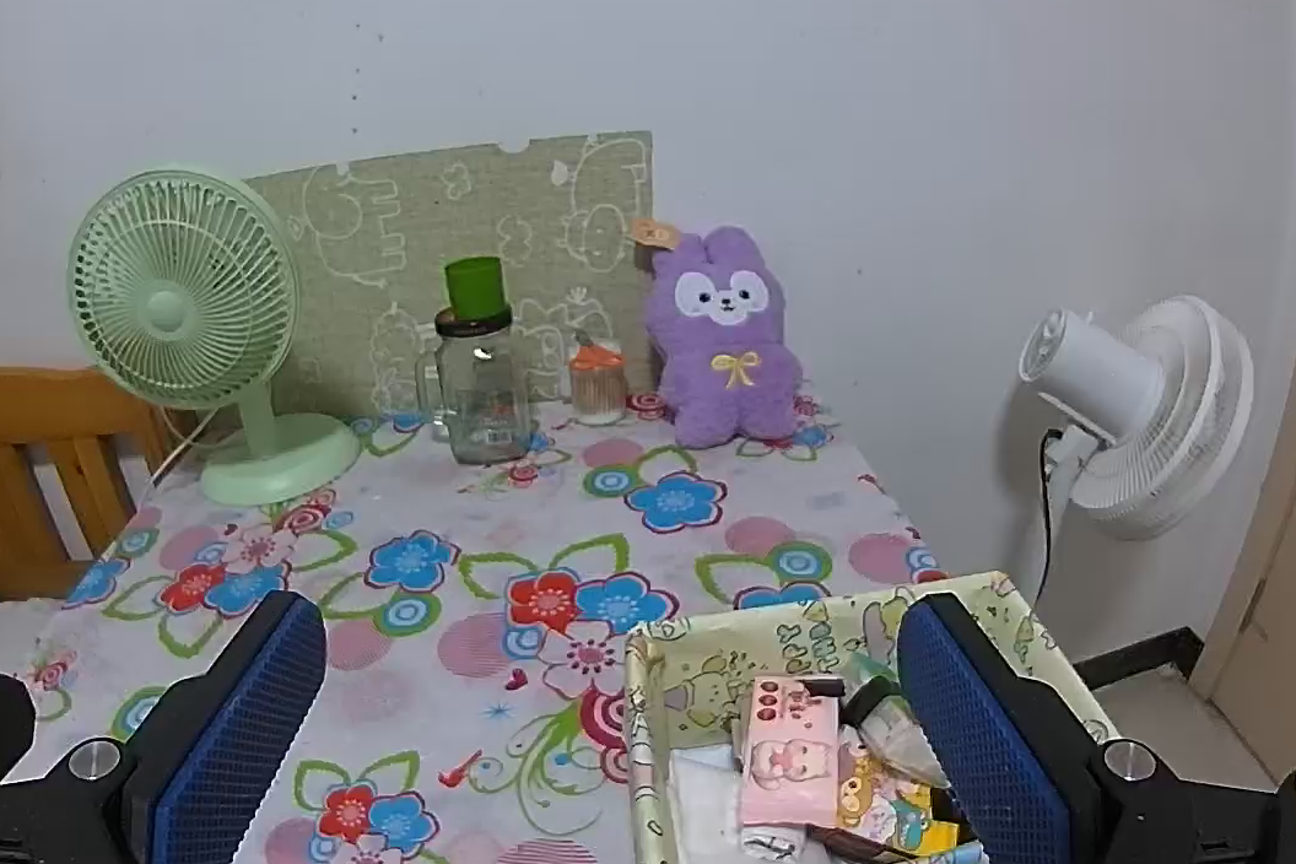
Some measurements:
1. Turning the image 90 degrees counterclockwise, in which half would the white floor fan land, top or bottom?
top
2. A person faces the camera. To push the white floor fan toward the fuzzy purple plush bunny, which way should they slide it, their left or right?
right
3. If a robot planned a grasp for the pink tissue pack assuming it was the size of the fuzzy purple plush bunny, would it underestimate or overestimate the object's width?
overestimate
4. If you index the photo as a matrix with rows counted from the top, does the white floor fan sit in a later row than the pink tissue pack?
no
